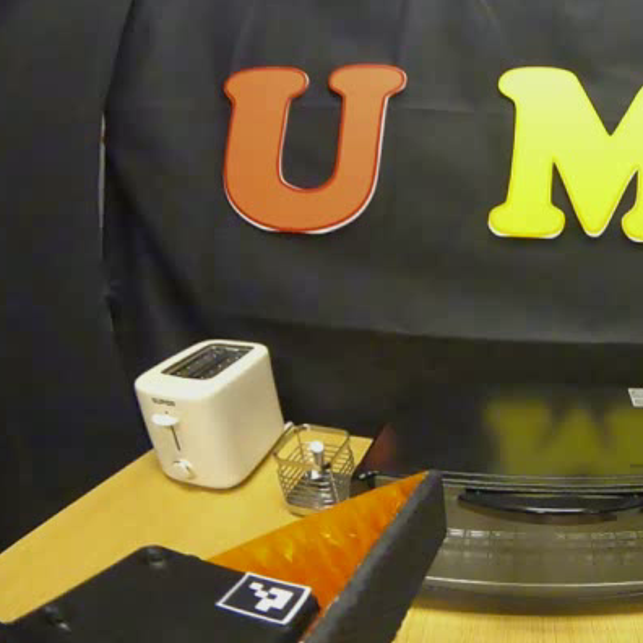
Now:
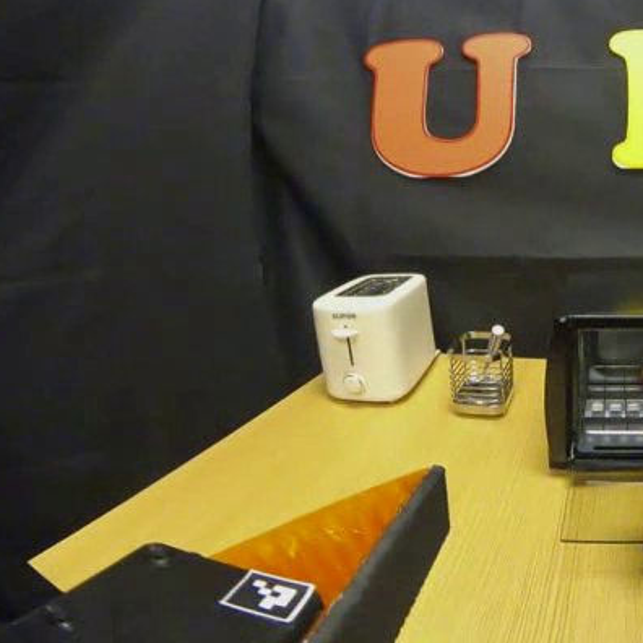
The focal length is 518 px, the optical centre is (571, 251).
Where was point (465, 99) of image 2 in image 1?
[326, 142]
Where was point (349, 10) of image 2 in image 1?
[218, 28]
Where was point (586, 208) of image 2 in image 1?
[457, 278]
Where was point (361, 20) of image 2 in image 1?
[228, 40]
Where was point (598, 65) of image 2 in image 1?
[482, 109]
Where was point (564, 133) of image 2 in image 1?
[435, 189]
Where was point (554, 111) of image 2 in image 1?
[426, 161]
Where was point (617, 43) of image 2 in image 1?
[508, 82]
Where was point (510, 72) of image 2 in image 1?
[379, 112]
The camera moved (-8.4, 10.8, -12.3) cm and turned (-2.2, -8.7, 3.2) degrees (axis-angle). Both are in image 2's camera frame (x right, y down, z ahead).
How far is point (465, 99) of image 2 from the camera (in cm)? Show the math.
Same point in image 1: (326, 142)
Lens distortion: too large to triangulate
Estimated depth ≈ 87.8 cm
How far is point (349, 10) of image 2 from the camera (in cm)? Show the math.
Same point in image 1: (218, 28)
Lens distortion: too large to triangulate
Estimated depth ≈ 85.0 cm
